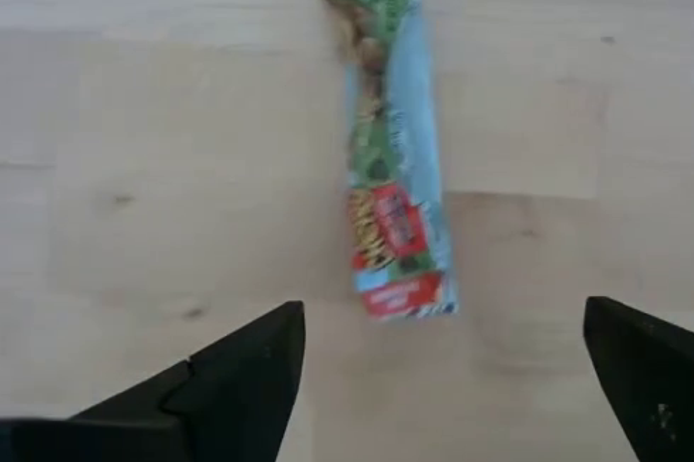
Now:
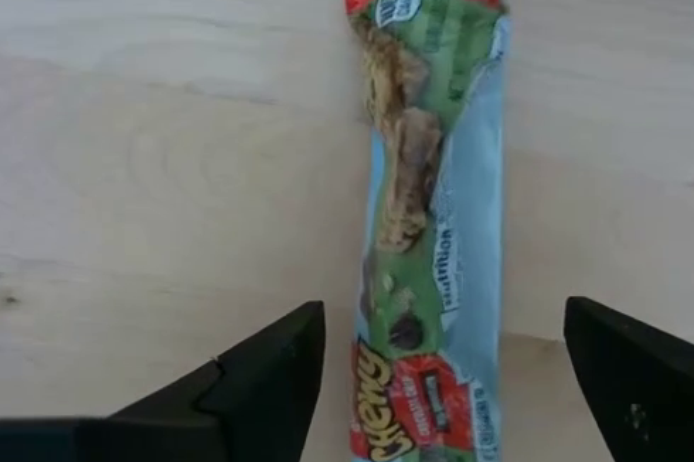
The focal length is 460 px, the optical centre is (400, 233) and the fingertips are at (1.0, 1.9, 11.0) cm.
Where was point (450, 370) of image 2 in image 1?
[408, 197]
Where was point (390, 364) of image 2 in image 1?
[370, 192]
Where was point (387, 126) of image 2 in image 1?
[354, 53]
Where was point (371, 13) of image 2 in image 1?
out of view
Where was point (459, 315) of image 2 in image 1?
[411, 170]
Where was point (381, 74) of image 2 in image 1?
[346, 22]
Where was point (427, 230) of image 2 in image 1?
[384, 110]
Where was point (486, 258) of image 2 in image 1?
[425, 133]
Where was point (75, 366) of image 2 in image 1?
[168, 238]
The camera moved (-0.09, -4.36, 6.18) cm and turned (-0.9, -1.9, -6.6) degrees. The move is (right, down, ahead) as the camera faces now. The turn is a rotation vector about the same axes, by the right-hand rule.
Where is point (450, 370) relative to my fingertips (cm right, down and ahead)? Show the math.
In image 1: (408, 197)
Lens distortion: small
Without the rotation = (408, 197) rotated by (0.9, 1.9, 6.6) degrees = (428, 192)
Shift in y = 192 − 370 = -178 px
Pixels from centre = 192 − 233 = -41 px
Depth = (focal length × move down − pixels from centre × move ahead) / shift = (460 × (-4.36) − (-41) × 6.18) / (-178) = (-2005.6 − (-253.38)) / (-178) = -1752.22 / (-178) = 9.8 cm
Right of the camera = (x − centre x) × depth / focal length = (450 − 400) × 9.8 / 460 = 1.1 cm
Down from the camera = (y − centre y) × depth / focal length = (370 − 233) × 9.8 / 460 = 2.9 cm
Offset = (right, down, depth) − fingertips = (1.1, 2.9, 9.8) − (1.0, 1.9, 11.0) = (0.1, 1.0, -1.2) cm
Between the fingers? yes
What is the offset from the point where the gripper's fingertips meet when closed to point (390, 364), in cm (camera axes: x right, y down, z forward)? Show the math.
In image 1: (370, 192)
Lens distortion: small
Without the rotation = (370, 192) rotated by (0.9, 1.9, 6.6) degrees = (391, 182)
Shift in y = 182 − 364 = -182 px
Pixels from centre = 182 − 233 = -51 px
Depth = (focal length × move down − pixels from centre × move ahead) / shift = (460 × (-4.36) − (-51) × 6.18) / (-182) = (-2005.6 − (-315.18)) / (-182) = -1690.42 / (-182) = 9.3 cm
Right of the camera = (x − centre x) × depth / focal length = (390 − 400) × 9.3 / 460 = -0.2 cm
Down from the camera = (y − centre y) × depth / focal length = (364 − 233) × 9.3 / 460 = 2.6 cm
Offset = (right, down, depth) − fingertips = (-0.2, 2.6, 9.3) − (1.0, 1.9, 11.0) = (-1.2, 0.7, -1.7) cm
Between the fingers? yes
